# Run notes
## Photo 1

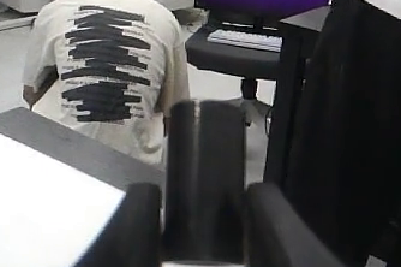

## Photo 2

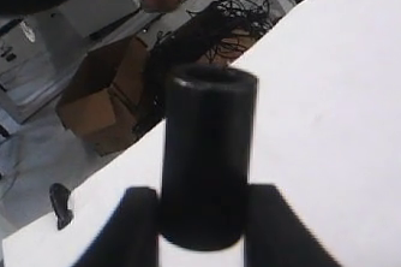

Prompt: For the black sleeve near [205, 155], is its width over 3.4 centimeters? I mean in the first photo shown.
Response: no

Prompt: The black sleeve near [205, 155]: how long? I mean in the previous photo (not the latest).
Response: around 3.2 centimeters

